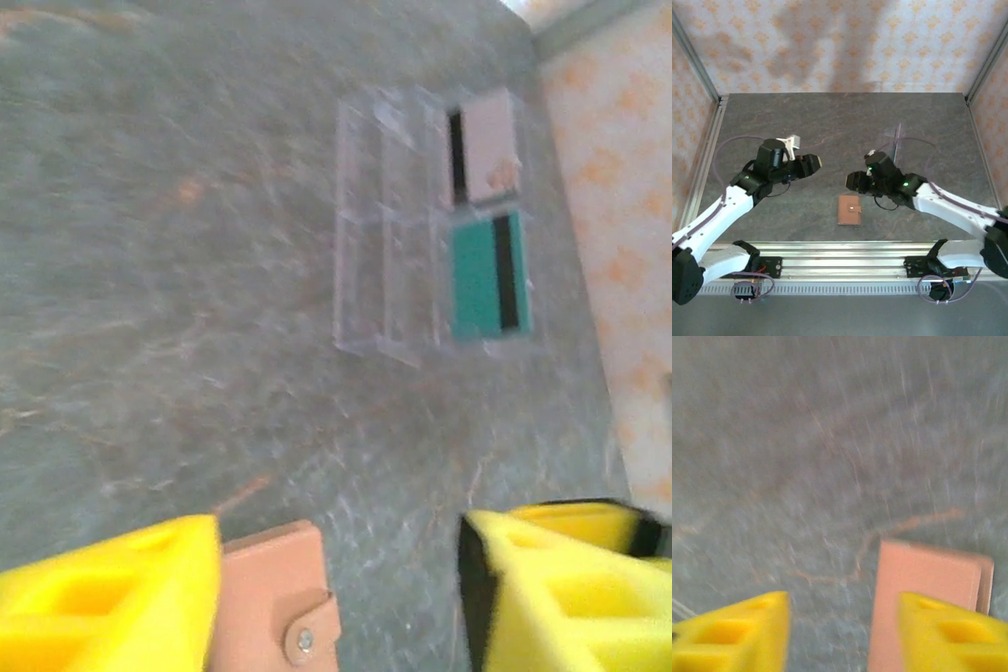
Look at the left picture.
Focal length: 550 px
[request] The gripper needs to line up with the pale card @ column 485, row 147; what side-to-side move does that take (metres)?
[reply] right 0.107 m
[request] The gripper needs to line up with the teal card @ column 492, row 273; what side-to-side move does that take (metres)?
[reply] right 0.106 m
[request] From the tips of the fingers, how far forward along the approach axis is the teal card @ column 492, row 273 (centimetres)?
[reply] 29.4 cm
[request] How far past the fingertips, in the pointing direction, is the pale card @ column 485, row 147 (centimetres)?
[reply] 35.7 cm
